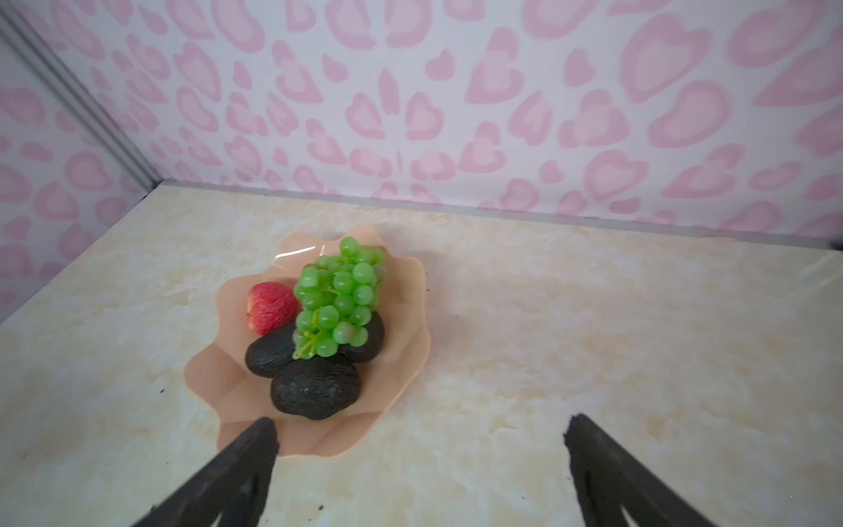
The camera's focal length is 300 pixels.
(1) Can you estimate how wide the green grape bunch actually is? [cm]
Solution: approx. 7.8cm
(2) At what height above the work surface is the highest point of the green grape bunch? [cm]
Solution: approx. 12.1cm
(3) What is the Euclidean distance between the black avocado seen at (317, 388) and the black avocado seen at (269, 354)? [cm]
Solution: approx. 7.3cm
